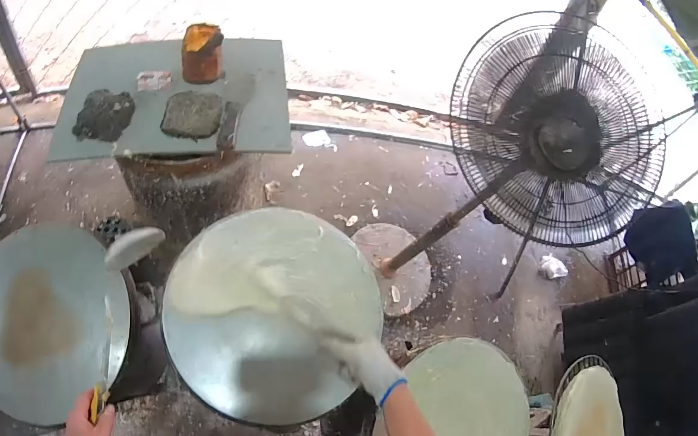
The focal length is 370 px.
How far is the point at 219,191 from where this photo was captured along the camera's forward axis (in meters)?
0.738

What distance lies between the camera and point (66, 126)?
1.776ft

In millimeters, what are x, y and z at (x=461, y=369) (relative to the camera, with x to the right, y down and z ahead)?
(230, 285, 647)

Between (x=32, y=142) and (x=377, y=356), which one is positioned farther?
(x=32, y=142)

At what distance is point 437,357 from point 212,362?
415 mm

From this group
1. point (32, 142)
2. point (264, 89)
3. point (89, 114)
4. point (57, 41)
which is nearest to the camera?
point (89, 114)

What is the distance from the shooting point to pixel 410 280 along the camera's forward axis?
1.644 meters

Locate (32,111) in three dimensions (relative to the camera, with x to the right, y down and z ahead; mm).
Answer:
(-1825, -727, 1501)

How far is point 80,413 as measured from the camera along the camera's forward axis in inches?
12.25

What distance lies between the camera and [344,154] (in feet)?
6.101

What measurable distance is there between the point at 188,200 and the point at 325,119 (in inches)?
52.91

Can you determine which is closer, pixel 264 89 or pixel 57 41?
pixel 264 89

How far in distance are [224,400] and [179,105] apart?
0.540 m

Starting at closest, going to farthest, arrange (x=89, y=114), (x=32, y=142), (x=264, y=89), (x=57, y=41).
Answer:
1. (x=89, y=114)
2. (x=264, y=89)
3. (x=32, y=142)
4. (x=57, y=41)

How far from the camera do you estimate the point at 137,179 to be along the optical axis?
0.651 meters

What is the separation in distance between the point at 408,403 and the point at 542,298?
1.875 meters

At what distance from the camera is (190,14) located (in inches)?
62.36

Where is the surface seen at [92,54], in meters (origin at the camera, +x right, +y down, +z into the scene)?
(-0.564, -0.407, 0.631)

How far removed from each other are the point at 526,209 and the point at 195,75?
0.756 meters

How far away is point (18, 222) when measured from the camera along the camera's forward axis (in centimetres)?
117.2

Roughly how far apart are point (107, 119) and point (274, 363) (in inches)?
21.11

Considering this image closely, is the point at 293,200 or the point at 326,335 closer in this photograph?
the point at 326,335

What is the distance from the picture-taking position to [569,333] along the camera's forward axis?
170.0 cm
